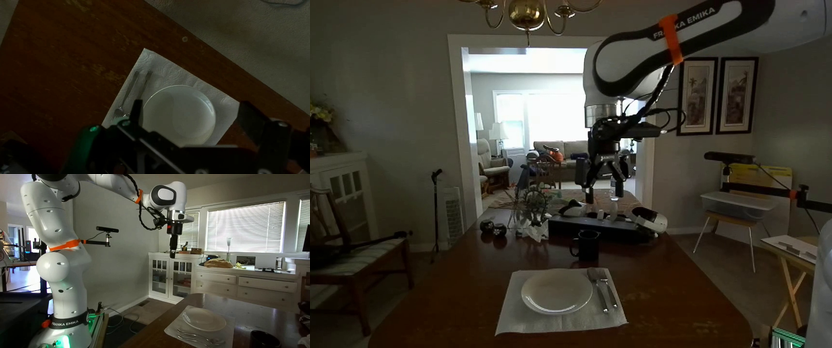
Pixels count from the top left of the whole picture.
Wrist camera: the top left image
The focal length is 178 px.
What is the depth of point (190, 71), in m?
0.510
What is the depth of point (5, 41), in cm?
48.8
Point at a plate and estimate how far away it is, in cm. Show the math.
Location: (180, 113)
Endpoints: (149, 98), (213, 130)
Span in the image = sqrt((213 - 149)^2 + (130 - 98)^2) = 72 px
True span: about 22.1 cm
Depth = focal length * true span / span in the image = 178 * 22.1 / 72 = 54.6 cm
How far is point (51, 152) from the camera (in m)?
0.588
